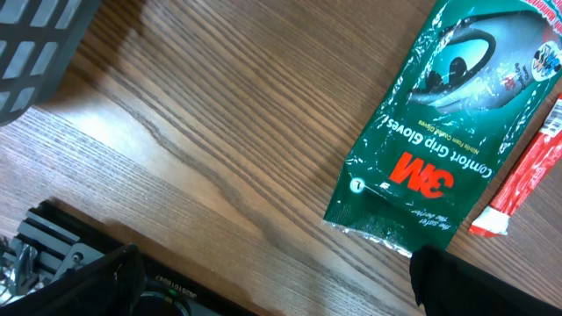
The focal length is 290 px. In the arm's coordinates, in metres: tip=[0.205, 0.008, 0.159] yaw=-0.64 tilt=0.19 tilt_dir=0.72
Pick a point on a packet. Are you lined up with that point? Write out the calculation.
Packet: pixel (541, 154)
Spot straight below the gripper: (273, 144)
Offset right in the picture ≈ 0.255 m
Offset up in the picture ≈ -0.008 m
Picture right, in the arm's axes = (cos(yaw), sin(yaw)) = (cos(-0.64), sin(-0.64)) = (0.802, -0.597)
Picture up, in the arm's axes = (-sin(yaw), cos(yaw)) = (0.597, 0.802)
Move = offset right * picture right + offset up * picture up = 0.255 * (0.802, -0.597) + (-0.008) * (0.597, 0.802) = (0.200, -0.159) m
Goal = tip + move = (0.205, 0.008) + (0.200, -0.159) = (0.405, -0.151) m
Length of the move = sqrt(0.200^2 + (-0.159)^2) = 0.256 m
Lined up (within 0.02 m)? 0.256 >= 0.02, so no
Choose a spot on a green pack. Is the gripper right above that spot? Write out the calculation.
Green pack: pixel (479, 75)
Spot straight below the gripper: (273, 144)
Offset right in the picture ≈ 0.172 m
Offset up in the picture ≈ 0.064 m
Picture right, in the arm's axes = (cos(yaw), sin(yaw)) = (cos(-0.64), sin(-0.64)) = (0.802, -0.597)
Picture up, in the arm's axes = (-sin(yaw), cos(yaw)) = (0.597, 0.802)
Move = offset right * picture right + offset up * picture up = 0.172 * (0.802, -0.597) + 0.064 * (0.597, 0.802) = (0.176, -0.051) m
Goal = tip + move = (0.205, 0.008) + (0.176, -0.051) = (0.381, -0.043) m
Length of the move = sqrt(0.176^2 + (-0.051)^2) = 0.183 m
Lined up (within 0.02 m)? 0.183 >= 0.02, so no
